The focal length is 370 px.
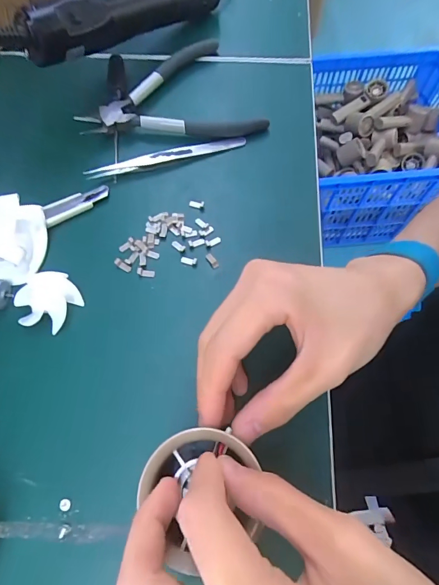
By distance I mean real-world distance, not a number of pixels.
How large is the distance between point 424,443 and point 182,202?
0.29 meters

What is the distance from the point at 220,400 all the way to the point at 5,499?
14.3 centimetres

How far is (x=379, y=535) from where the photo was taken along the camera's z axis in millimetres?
333

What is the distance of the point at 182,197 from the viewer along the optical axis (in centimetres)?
28.5

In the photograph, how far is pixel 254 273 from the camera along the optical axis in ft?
0.64

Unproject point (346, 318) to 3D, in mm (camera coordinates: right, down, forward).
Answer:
(64, 13, 185)

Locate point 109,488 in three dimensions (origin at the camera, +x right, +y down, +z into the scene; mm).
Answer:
(-65, 115, 215)

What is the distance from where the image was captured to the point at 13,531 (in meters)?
0.20

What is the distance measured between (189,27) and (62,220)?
8.91 inches

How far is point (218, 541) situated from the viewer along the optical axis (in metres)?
0.12

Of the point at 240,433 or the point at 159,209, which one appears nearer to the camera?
the point at 240,433

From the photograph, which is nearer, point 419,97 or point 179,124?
point 179,124

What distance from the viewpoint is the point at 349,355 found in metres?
0.19

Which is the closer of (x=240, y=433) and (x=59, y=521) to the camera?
(x=240, y=433)

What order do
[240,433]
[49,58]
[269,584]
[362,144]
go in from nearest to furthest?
[269,584] → [240,433] → [49,58] → [362,144]

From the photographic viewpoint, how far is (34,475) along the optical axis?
0.705 ft

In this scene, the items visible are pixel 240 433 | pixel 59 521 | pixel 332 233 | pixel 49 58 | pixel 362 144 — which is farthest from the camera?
pixel 332 233

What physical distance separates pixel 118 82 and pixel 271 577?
40.2 centimetres

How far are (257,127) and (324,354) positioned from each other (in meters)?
0.21

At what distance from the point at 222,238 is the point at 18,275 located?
146 mm

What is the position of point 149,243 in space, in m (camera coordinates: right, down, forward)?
(-0.052, -0.036, 0.271)

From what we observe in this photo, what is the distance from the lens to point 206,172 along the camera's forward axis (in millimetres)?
292

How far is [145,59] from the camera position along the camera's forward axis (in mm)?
340
